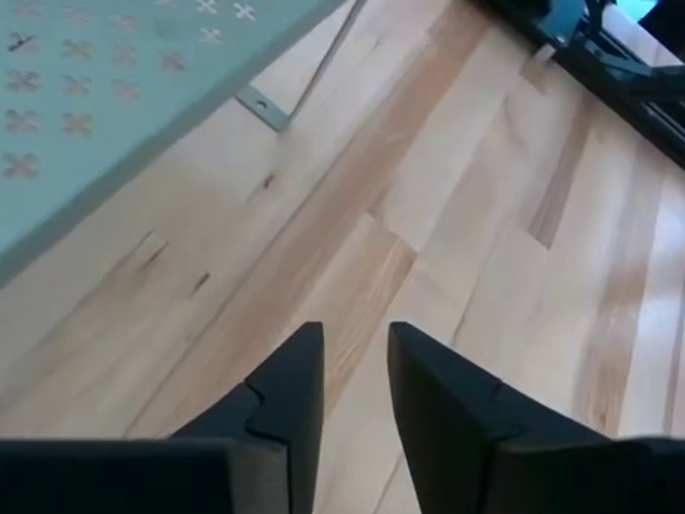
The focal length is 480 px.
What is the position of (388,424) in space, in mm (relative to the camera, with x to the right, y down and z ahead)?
(24, 90, 256)

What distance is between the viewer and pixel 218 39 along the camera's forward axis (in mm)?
133

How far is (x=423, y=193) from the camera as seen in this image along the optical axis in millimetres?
333

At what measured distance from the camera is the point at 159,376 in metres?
0.217

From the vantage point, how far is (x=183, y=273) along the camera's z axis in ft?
0.791

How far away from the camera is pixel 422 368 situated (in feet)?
0.269

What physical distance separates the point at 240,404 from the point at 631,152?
0.508m

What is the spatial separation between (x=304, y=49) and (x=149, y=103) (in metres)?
0.252

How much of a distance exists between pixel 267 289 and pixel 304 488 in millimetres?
188

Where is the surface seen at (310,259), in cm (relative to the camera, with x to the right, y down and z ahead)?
(-1.9, 0.2, 27.6)

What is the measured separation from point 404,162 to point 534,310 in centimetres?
13.5

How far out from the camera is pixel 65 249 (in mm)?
221

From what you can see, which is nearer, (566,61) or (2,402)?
(2,402)

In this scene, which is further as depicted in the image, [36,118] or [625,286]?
[625,286]

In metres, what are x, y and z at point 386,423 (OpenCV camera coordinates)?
(0.023, 0.089, 0.256)

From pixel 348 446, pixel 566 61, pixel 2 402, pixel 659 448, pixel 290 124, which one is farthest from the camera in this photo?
pixel 566 61

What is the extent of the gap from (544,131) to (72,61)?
0.397 meters

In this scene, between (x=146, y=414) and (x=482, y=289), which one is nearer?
(x=146, y=414)

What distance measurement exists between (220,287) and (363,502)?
5.10 inches

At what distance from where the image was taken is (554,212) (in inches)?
15.14

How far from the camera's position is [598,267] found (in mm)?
381

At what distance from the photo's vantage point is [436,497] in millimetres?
78

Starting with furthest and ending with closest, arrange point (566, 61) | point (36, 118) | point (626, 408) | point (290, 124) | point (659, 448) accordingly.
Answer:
point (566, 61)
point (626, 408)
point (290, 124)
point (36, 118)
point (659, 448)
